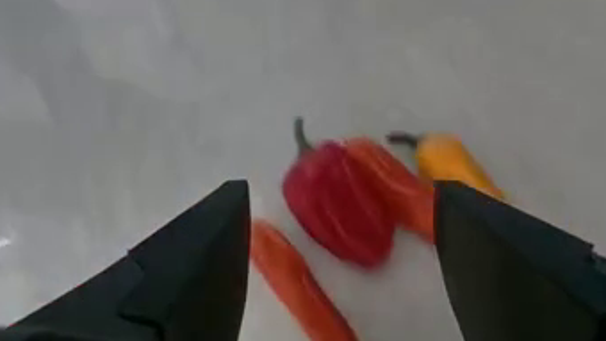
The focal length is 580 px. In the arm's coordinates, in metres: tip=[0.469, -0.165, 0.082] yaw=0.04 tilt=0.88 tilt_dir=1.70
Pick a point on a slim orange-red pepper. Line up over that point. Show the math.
Slim orange-red pepper: at (309, 297)
Spot straight below the gripper: (358, 301)
Offset right in the picture ≈ -0.014 m
Offset up in the picture ≈ 0.000 m
Picture right, in the arm's axes = (cos(yaw), sin(yaw)) = (cos(0.04), sin(0.04)) = (0.999, 0.040)
Picture up, in the arm's axes = (-sin(yaw), cos(yaw)) = (-0.040, 0.999)
Move = offset right × picture right + offset up × picture up = -0.014 × (0.999, 0.040) + 0.000 × (-0.040, 0.999) = (-0.014, -0.001) m
New position = tip + move = (0.469, -0.165) + (-0.014, -0.001) = (0.455, -0.166) m
Distance to move = √((-0.014)² + (-0.001)²) = 0.014 m
Lined up before moving (within 0.02 m)? 0.014 < 0.02, so yes
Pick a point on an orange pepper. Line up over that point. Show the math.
Orange pepper: at (450, 161)
Spot straight below the gripper: (358, 301)
Offset right in the picture ≈ 0.031 m
Offset up in the picture ≈ 0.039 m
Picture right, in the arm's axes = (cos(yaw), sin(yaw)) = (cos(0.04), sin(0.04)) = (0.999, 0.040)
Picture up, in the arm's axes = (-sin(yaw), cos(yaw)) = (-0.040, 0.999)
Move = offset right × picture right + offset up × picture up = 0.031 × (0.999, 0.040) + 0.039 × (-0.040, 0.999) = (0.029, 0.040) m
New position = tip + move = (0.469, -0.165) + (0.029, 0.040) = (0.498, -0.125) m
Distance to move = √(0.029² + 0.040²) = 0.049 m
Lined up before moving (within 0.02 m)? 0.049 ≥ 0.02, so no
